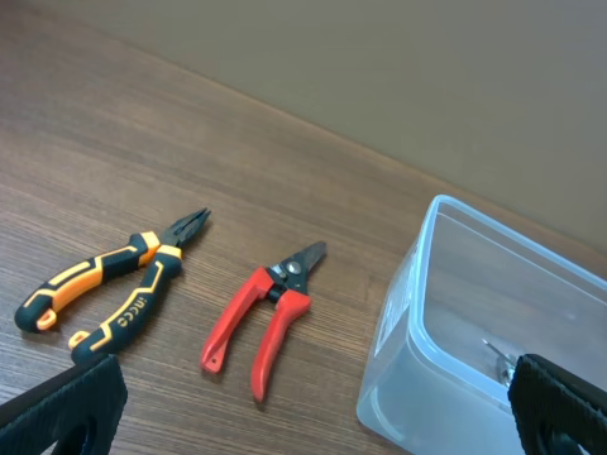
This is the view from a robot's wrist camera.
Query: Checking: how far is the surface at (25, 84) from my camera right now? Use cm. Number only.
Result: 42.2
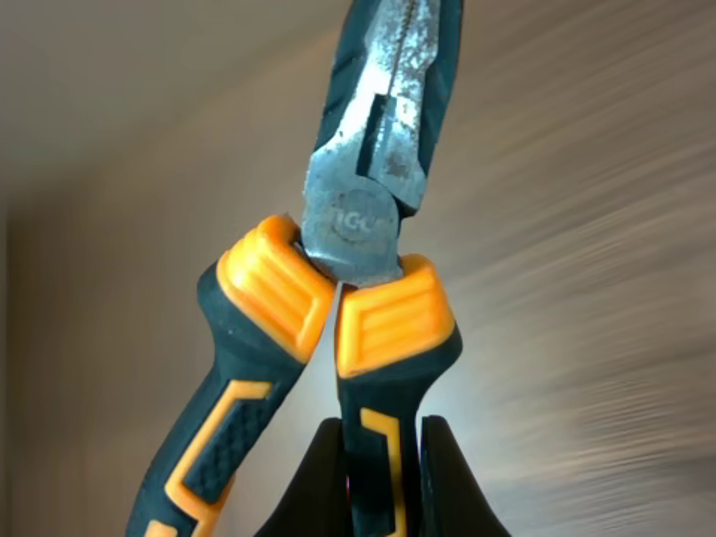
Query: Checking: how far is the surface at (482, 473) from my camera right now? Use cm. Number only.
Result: 29.5
